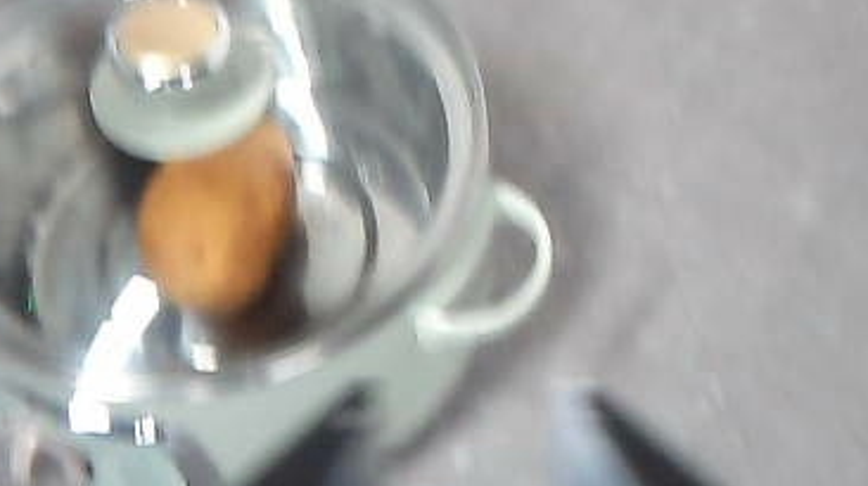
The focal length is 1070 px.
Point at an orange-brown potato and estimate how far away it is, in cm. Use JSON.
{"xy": [221, 212], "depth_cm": 46.3}
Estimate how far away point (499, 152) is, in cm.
61.1
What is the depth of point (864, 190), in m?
0.596
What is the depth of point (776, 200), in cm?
59.3
